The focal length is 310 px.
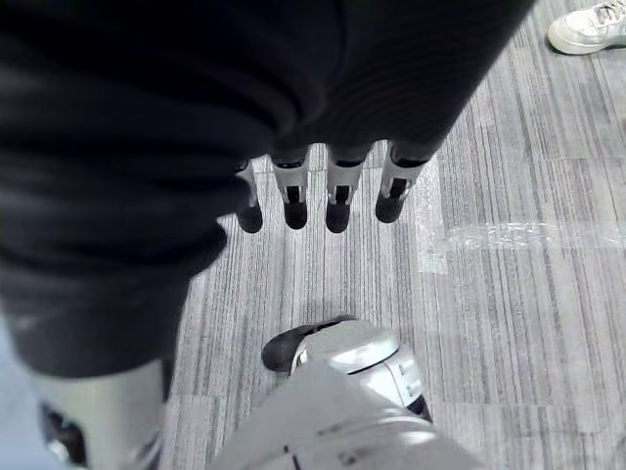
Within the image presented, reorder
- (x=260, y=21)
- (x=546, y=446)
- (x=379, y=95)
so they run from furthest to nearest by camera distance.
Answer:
1. (x=546, y=446)
2. (x=379, y=95)
3. (x=260, y=21)

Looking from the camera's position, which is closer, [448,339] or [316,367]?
[316,367]

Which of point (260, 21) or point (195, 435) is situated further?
point (195, 435)

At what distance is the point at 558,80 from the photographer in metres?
0.64

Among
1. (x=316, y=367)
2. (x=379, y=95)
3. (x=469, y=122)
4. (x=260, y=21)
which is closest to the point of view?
(x=260, y=21)

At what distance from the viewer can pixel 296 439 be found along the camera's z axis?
18.3 cm

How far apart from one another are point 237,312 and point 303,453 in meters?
0.45

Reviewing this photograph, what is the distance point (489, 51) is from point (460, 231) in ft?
2.00

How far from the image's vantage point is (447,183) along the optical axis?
625 mm

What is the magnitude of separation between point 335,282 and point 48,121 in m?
0.58

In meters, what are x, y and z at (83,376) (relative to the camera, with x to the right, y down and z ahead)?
(-0.045, 0.027, 0.065)

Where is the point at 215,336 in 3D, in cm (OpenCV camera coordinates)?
(-15.6, 16.6, 59.4)

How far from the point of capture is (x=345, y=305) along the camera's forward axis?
1.947ft

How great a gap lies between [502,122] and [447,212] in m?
0.23

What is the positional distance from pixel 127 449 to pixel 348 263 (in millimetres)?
549

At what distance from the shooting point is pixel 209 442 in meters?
0.55

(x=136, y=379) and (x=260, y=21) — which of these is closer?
(x=260, y=21)

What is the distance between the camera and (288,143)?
0.313ft

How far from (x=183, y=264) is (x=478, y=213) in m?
0.66

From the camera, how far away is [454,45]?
0.06 meters

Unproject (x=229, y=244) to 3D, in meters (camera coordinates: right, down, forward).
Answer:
(-0.139, -0.011, 0.634)

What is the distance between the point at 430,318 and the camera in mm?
573

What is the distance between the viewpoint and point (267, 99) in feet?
0.18
